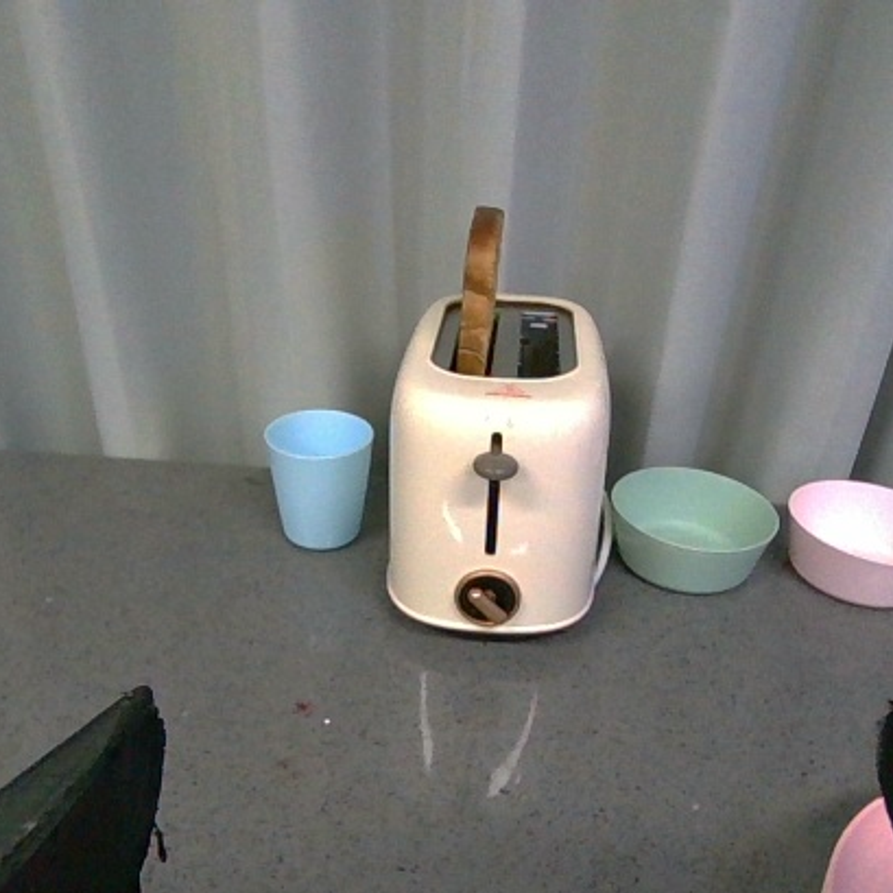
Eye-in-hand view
Judging by eye, the toaster is 47.2 cm from the camera.
